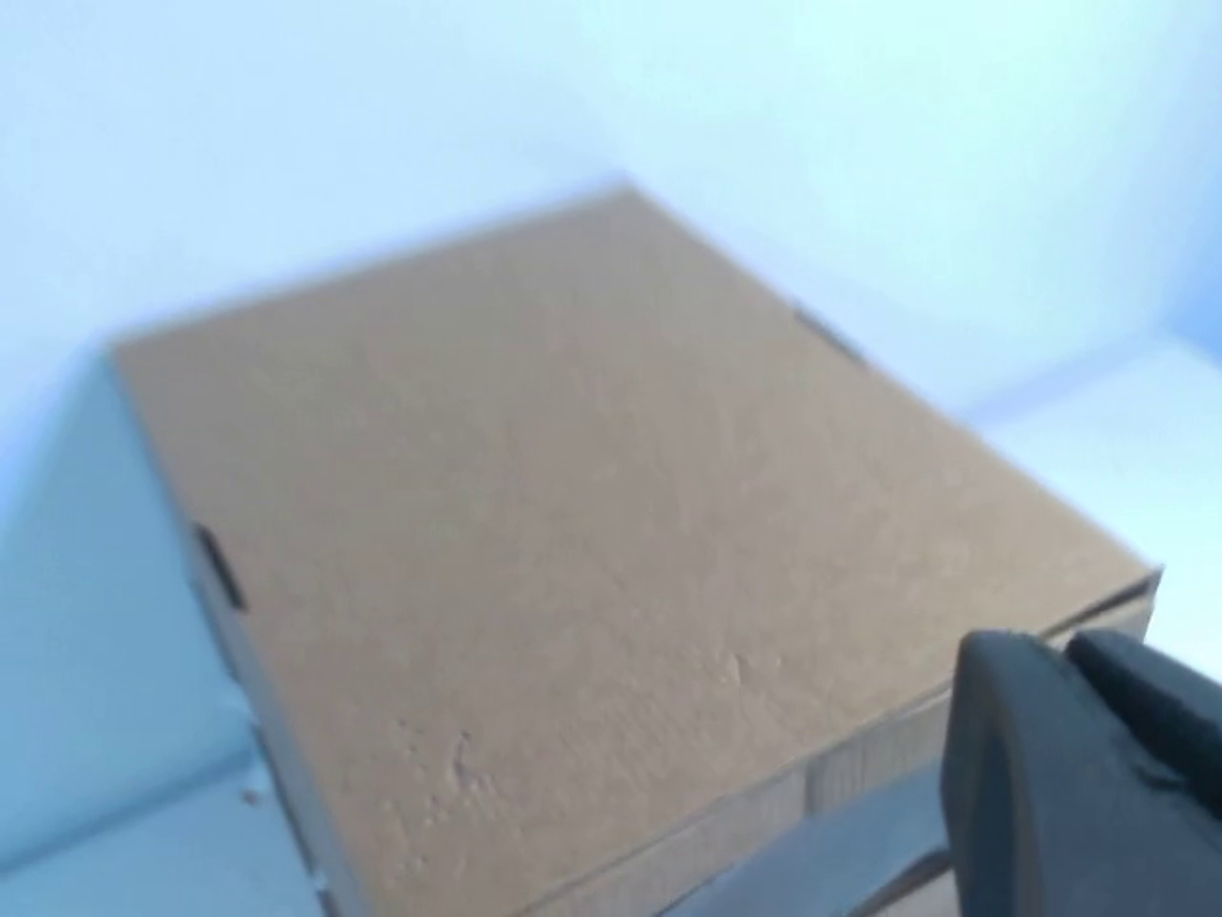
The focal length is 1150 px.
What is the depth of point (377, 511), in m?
0.45
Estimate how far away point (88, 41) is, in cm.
47.7
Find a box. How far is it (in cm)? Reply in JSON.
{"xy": [617, 572], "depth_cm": 42.0}
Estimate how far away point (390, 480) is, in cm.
46.3
